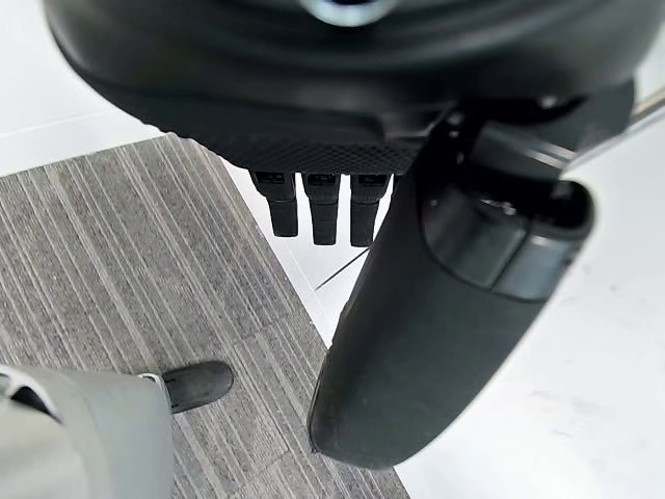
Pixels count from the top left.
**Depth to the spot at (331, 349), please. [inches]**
The spot at (331, 349) sits about 2.5 inches away.

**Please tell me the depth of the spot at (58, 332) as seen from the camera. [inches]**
Roughly 19.1 inches from the viewpoint.

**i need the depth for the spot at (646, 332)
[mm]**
Close to 159 millimeters.

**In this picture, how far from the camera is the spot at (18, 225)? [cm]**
Close to 50.4 centimeters.

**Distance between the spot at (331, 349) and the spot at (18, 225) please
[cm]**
They're about 70.3 centimeters apart.

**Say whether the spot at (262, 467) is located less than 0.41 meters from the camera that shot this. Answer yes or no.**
no

